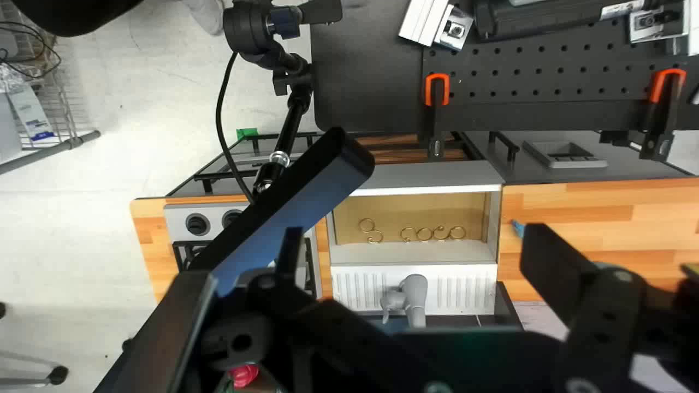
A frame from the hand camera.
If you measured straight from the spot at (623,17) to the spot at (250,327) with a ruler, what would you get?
56.1 centimeters.
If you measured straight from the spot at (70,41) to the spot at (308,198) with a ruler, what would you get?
145.1 centimeters.
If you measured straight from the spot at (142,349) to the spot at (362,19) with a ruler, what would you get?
50.5 centimeters.
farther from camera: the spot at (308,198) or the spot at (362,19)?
The spot at (362,19).
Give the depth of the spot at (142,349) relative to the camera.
8.7 centimeters.
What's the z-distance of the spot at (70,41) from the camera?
131.0 centimeters.
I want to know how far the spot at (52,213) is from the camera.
158.7 centimeters.
